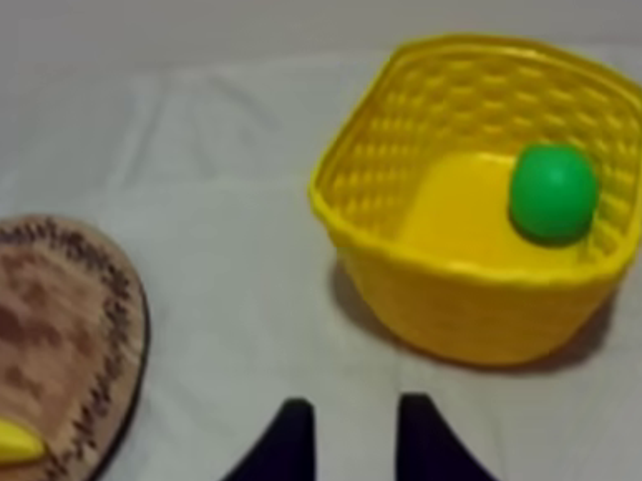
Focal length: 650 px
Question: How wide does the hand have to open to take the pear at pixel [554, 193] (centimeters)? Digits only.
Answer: 6.0

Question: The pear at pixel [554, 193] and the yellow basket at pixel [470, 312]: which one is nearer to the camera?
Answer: yellow basket

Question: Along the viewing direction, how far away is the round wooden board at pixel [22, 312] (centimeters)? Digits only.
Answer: 43.1

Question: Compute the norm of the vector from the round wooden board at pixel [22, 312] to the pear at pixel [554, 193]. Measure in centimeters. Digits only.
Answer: 39.2

